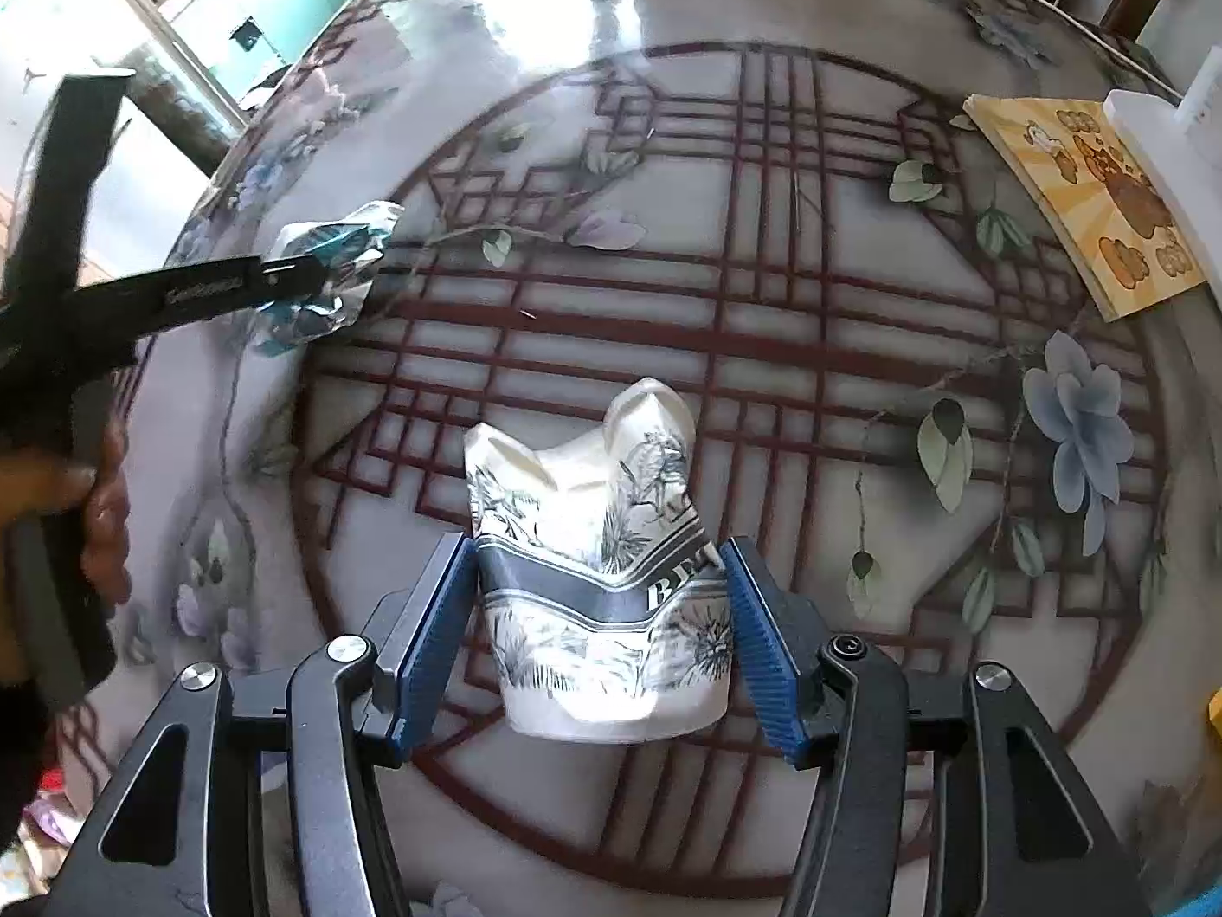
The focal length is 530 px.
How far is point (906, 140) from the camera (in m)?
0.218
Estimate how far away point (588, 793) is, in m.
0.152
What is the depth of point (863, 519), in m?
0.167
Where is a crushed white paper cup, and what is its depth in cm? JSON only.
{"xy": [602, 577], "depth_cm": 10.6}
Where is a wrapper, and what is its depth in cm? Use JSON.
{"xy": [335, 265], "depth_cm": 22.7}
